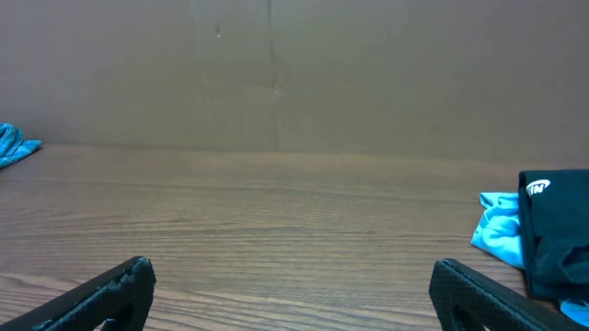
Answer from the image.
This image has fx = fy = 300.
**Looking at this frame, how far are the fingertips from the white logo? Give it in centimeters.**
About 39 cm

